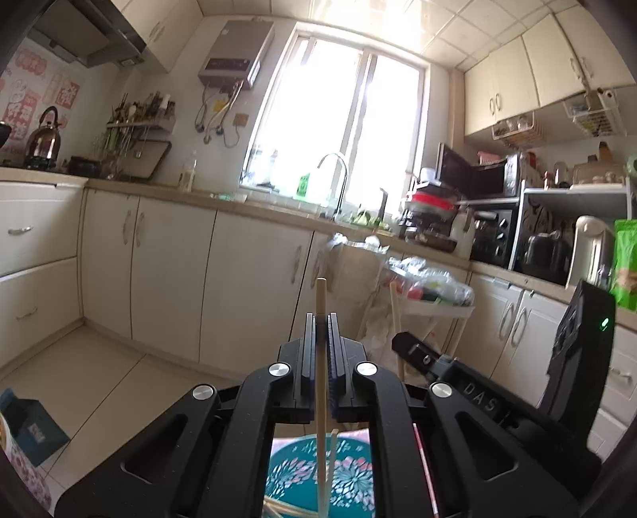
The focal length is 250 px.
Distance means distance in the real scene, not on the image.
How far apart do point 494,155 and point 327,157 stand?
3.650 ft

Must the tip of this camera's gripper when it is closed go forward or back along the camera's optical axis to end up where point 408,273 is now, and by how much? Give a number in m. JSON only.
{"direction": "forward", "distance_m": 0.576}

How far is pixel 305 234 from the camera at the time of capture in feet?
2.922

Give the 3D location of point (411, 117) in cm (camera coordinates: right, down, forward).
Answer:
(69.3, -103.7, 148.6)

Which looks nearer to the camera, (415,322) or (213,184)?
(415,322)

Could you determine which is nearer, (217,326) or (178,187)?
(217,326)

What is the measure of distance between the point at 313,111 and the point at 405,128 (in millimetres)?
662

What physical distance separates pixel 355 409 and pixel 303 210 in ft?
4.523

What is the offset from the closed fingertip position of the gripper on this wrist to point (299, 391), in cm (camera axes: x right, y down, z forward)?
(-0.6, 0.9, -5.8)

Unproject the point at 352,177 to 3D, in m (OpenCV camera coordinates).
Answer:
(0.226, -0.535, 1.526)

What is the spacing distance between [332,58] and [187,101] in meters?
1.092

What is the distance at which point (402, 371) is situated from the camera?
0.532 feet

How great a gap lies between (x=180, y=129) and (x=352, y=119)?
1.142 meters

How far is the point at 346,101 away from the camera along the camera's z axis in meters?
1.441

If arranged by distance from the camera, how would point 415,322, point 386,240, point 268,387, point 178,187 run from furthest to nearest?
point 178,187
point 386,240
point 415,322
point 268,387

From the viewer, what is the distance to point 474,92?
1200mm

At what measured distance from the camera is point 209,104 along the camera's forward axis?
1.219 metres

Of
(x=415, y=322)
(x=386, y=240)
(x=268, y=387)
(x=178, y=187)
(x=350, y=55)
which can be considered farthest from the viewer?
(x=350, y=55)

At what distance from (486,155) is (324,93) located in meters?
1.174

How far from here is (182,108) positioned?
1.199 metres

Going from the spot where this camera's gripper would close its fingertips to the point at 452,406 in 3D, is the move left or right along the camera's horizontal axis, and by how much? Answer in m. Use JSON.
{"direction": "right", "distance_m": 0.040}

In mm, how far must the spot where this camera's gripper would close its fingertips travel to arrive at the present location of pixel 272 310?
830

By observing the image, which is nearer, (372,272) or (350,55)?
(372,272)

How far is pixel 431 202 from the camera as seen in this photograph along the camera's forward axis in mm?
1145

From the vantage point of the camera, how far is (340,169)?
4.810ft

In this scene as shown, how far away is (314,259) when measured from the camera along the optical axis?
90.8 cm

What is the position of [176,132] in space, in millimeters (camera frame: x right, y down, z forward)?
(-900, -812, 1229)
